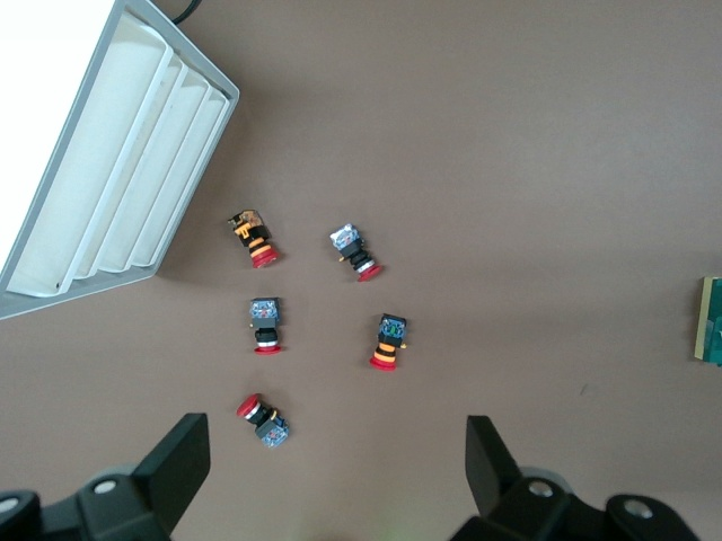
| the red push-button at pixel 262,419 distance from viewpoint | 627 mm |
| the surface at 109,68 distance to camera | 343 mm |
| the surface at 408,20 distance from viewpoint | 574 mm |
